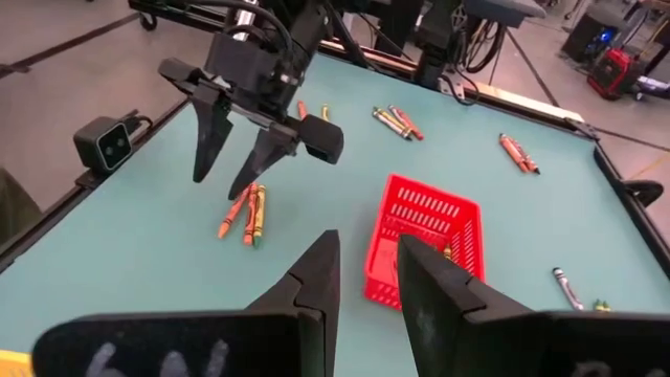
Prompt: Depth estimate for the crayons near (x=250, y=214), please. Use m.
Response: 0.38 m.

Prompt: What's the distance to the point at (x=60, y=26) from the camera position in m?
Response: 2.19 m.

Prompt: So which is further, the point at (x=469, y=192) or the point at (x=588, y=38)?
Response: The point at (x=588, y=38).

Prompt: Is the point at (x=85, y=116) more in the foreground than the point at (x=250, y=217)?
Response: Nope.

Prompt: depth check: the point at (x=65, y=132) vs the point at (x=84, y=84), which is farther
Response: The point at (x=84, y=84).

